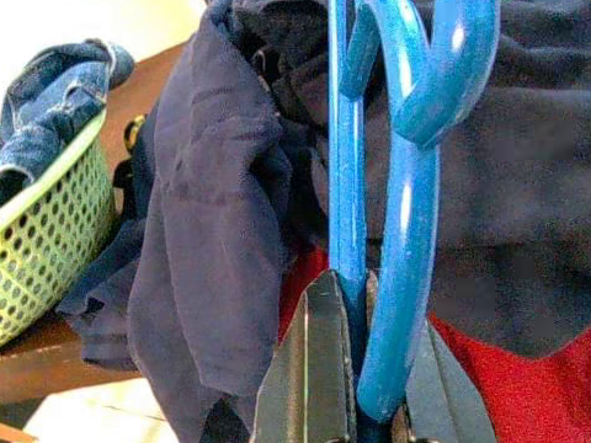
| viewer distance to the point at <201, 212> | 9.7 inches |
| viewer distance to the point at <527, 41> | 9.1 inches |
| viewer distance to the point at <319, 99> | 9.7 inches |
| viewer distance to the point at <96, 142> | 15.4 inches |
